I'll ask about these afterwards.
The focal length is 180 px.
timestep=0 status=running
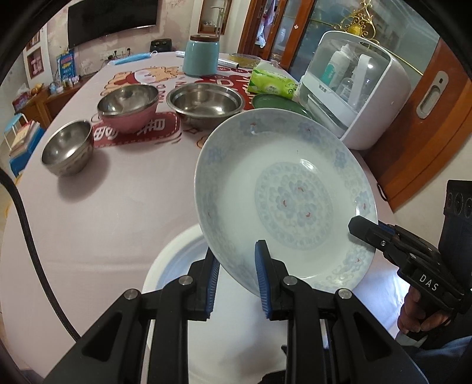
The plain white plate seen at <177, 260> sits 7 inches from the camera.
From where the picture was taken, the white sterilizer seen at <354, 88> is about 11 inches away.
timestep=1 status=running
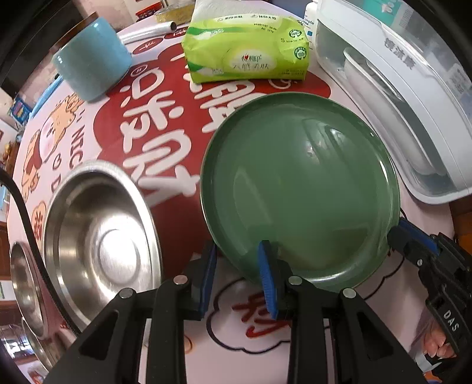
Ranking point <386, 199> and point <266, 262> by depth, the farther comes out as point <386, 199>.
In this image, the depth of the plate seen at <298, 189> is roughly 5 inches.
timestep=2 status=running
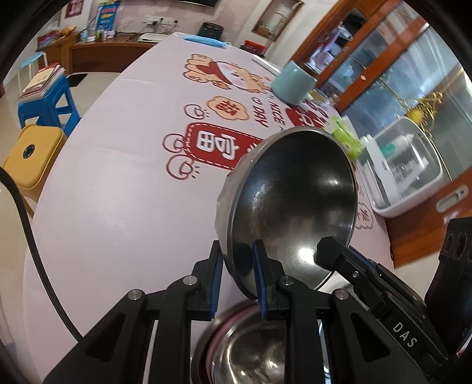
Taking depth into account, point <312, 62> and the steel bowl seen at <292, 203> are 67 inches apart.
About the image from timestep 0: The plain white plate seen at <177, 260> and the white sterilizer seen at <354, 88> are 18 inches apart.
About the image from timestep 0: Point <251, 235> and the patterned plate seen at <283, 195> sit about 2 inches from each other.
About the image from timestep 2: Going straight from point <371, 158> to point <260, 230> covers 22 inches.
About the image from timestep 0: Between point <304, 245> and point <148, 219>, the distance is 7 inches.
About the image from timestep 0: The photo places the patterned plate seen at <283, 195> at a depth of 6 inches.
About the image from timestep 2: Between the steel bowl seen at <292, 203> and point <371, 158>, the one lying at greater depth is point <371, 158>.
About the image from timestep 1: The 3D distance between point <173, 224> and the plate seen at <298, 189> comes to 4 inches.
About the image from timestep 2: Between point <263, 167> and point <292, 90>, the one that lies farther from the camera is point <292, 90>.
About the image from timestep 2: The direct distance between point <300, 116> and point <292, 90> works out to 3 inches.
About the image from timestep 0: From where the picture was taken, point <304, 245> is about 6 inches away.
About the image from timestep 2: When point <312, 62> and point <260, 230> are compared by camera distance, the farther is point <312, 62>.
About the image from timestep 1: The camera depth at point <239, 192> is 5 inches.
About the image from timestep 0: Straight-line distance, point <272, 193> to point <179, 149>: 8 inches.
